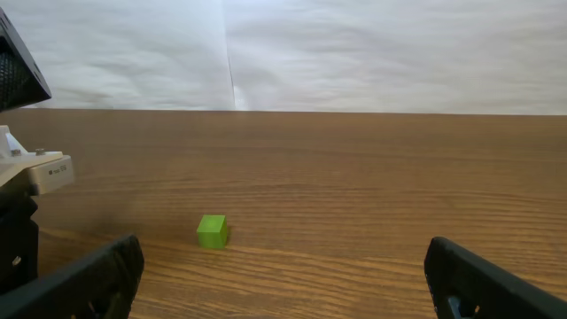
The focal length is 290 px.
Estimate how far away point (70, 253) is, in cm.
33.3
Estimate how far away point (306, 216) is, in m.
0.367
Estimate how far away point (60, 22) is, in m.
0.628
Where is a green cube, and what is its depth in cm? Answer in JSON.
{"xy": [211, 230], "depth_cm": 32.1}
